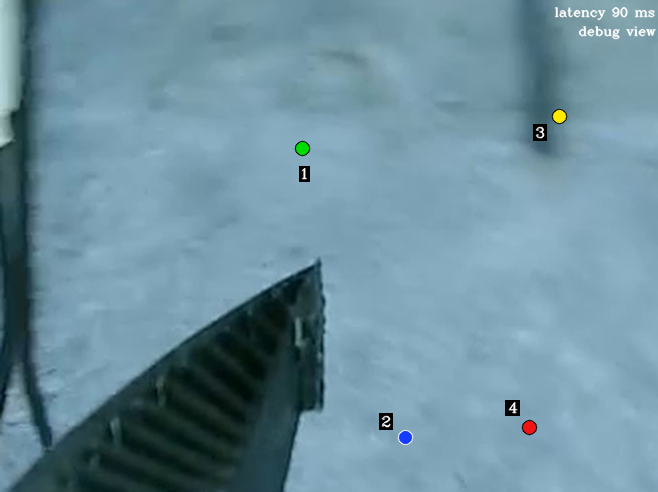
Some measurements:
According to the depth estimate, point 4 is 21.0 centimeters from the camera.
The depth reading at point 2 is 21.8 centimeters.
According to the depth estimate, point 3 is 19.2 centimeters from the camera.
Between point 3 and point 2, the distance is 8.4 centimeters.
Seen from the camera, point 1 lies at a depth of 20.6 centimeters.
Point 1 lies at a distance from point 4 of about 8.3 centimeters.
